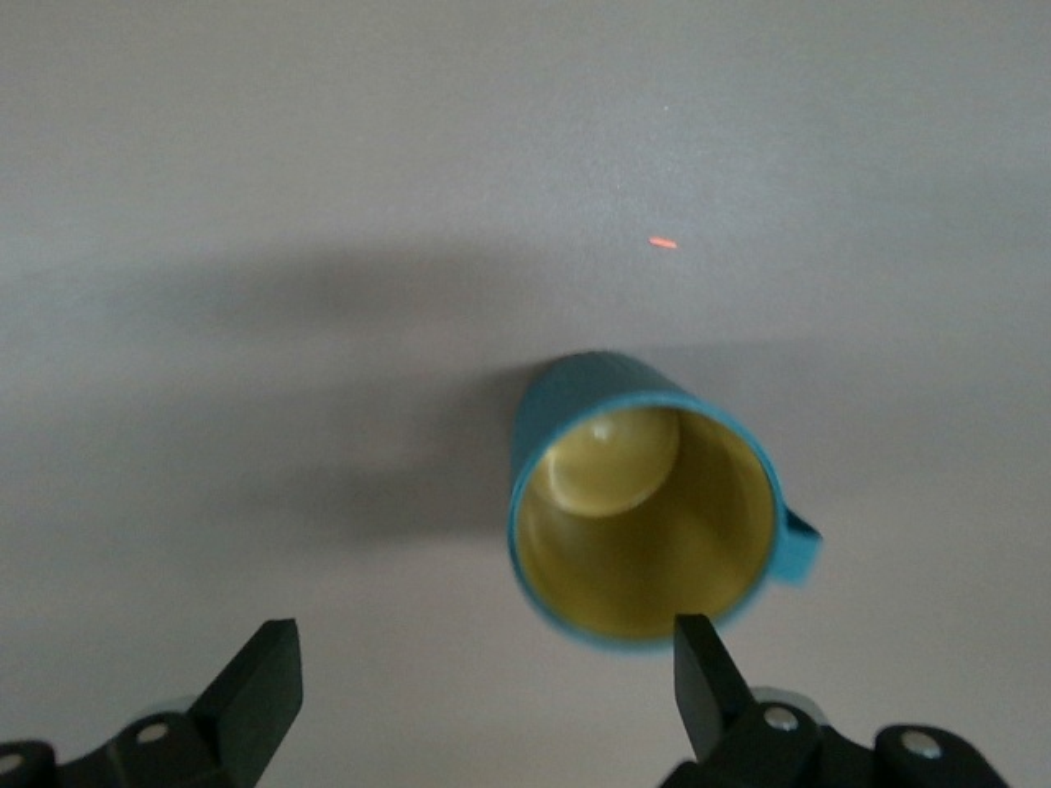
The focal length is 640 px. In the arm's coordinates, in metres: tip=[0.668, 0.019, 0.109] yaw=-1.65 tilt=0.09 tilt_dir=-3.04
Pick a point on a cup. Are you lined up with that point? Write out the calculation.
Cup: pixel (641, 508)
Going straight down, the gripper lands at: (498, 474)
Gap right in the picture ≈ 0.064 m
Gap up in the picture ≈ -0.016 m
Picture right, in the arm's axes = (cos(yaw), sin(yaw)) = (cos(-1.65), sin(-1.65)) = (-0.079, -0.997)
Picture up, in the arm's axes = (-sin(yaw), cos(yaw)) = (0.997, -0.079)
Move = gap right · picture right + gap up · picture up = 0.064 · (-0.079, -0.997) + (-0.016) · (0.997, -0.079) = (-0.021, -0.063) m
Target = tip + move = (0.668, 0.019) + (-0.021, -0.063) = (0.647, -0.044) m
Distance to move = √((-0.021)² + (-0.063)²) = 0.066 m
Lined up (within 0.02 m)? 0.066 ≥ 0.02, so no
